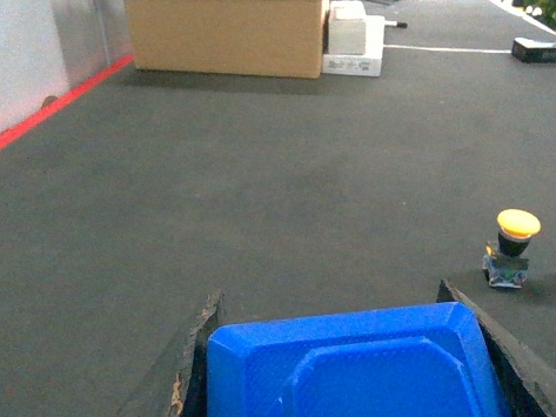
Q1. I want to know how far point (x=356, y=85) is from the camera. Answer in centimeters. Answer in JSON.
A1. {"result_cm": 108.8}

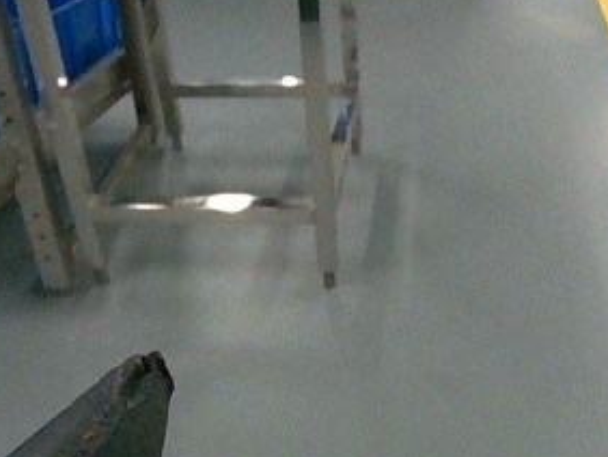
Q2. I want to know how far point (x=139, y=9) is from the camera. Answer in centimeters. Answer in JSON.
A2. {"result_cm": 211.3}

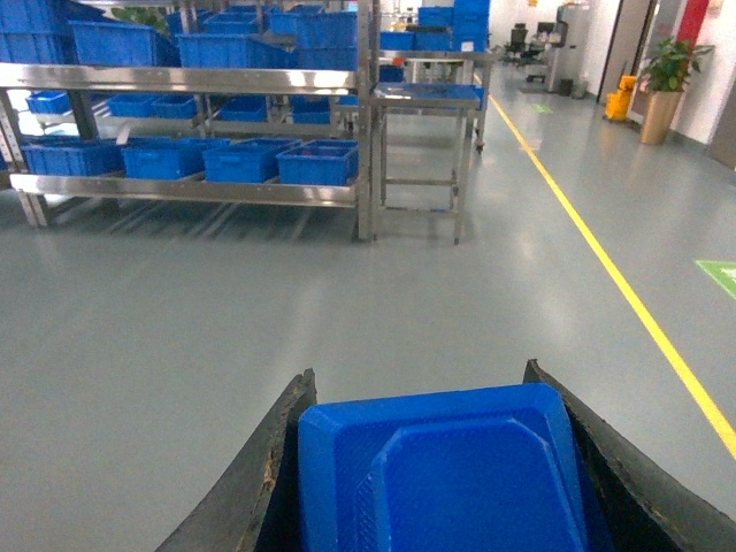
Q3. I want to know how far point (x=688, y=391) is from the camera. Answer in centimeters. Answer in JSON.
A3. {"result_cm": 161.6}

